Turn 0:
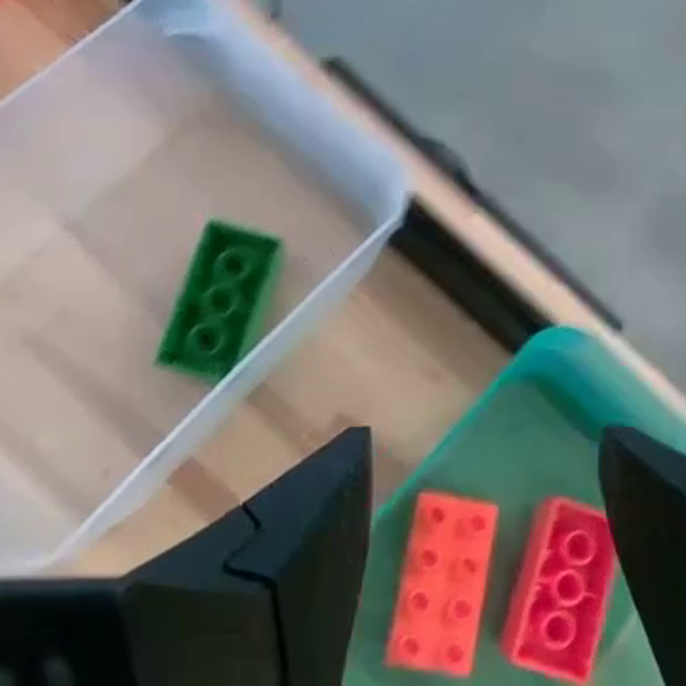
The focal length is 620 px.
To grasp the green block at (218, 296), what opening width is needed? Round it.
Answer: 3 cm
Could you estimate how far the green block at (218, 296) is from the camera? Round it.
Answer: 25 cm
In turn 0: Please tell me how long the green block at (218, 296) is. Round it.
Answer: 6 cm
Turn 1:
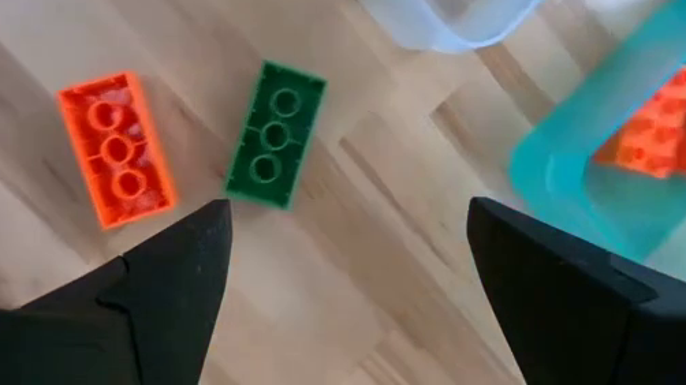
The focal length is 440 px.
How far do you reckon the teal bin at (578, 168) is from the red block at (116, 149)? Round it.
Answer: 20 cm
